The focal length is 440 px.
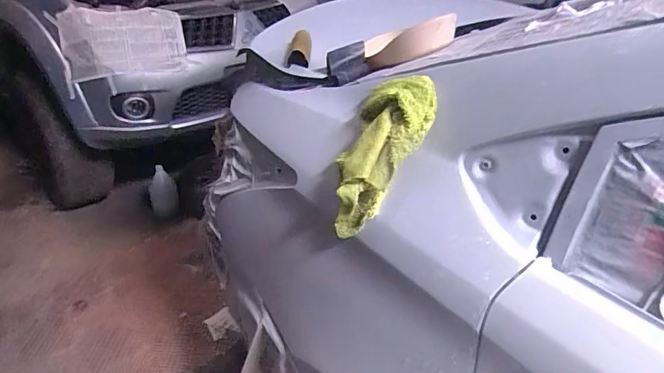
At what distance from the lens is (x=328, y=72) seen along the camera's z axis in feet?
3.049

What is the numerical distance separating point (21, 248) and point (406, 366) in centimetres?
186.0

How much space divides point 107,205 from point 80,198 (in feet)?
0.398

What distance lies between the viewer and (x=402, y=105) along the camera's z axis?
0.691 metres

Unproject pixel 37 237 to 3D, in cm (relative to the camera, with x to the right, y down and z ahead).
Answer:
(-132.2, 22.9, 188.2)

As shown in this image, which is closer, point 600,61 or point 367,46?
point 600,61

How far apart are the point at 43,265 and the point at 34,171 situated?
651 millimetres

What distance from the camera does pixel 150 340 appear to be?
1.620m

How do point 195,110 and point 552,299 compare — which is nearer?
point 552,299

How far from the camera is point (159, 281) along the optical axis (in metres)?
1.838

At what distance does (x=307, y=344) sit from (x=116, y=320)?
3.729 ft

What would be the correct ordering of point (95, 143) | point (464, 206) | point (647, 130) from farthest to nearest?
point (95, 143) → point (464, 206) → point (647, 130)

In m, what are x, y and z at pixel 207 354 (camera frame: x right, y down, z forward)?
(-0.451, 0.606, 1.586)

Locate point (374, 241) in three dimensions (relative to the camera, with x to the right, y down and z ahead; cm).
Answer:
(6.6, 8.8, 72.9)

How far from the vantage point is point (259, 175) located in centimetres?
97.0

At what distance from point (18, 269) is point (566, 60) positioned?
2073 mm

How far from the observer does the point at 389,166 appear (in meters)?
0.689

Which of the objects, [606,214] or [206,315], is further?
[206,315]

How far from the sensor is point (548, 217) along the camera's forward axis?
58.3cm

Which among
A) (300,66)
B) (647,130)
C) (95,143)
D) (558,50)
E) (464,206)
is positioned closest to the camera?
(647,130)

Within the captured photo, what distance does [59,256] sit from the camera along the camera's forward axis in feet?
6.055

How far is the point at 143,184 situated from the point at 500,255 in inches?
76.20

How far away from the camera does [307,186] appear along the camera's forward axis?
2.728ft
